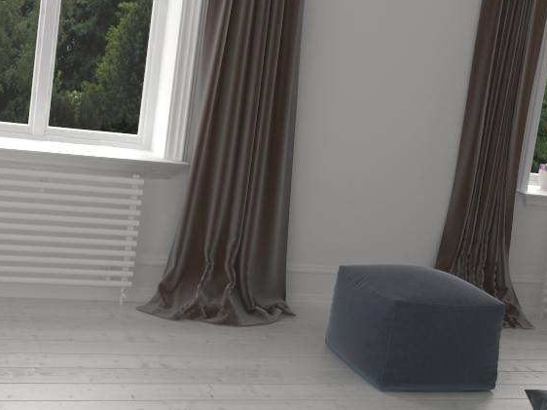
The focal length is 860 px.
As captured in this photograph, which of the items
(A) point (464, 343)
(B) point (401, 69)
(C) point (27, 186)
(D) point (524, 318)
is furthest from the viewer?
(D) point (524, 318)

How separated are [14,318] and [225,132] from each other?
4.01 ft

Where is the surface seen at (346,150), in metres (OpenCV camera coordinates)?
(0.36, -0.27, 4.31)

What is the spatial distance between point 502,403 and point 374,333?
0.57m

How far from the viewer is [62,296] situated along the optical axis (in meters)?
3.93

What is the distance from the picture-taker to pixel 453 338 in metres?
3.35

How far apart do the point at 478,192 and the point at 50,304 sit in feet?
7.34

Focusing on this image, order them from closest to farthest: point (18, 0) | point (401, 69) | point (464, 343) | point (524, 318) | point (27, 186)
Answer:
point (464, 343) < point (27, 186) < point (18, 0) < point (401, 69) < point (524, 318)

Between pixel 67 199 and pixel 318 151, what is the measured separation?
4.12 feet

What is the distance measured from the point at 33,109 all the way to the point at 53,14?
462 millimetres

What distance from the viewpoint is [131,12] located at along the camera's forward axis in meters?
4.15

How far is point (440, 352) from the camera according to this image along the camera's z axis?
3.34 m

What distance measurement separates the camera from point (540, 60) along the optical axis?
4.60 meters

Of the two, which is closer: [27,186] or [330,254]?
[27,186]

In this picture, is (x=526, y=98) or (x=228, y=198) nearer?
(x=228, y=198)

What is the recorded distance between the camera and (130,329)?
3647 millimetres

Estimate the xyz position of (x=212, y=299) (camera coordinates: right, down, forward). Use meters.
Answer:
(-0.28, 0.43, 3.98)

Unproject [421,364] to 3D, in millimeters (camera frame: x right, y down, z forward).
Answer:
(561, 604, 3341)

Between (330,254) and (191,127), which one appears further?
(330,254)

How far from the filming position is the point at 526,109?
4.51 metres

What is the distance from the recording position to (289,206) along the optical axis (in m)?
4.19

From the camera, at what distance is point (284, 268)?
4.23m

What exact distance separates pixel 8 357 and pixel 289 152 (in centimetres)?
166
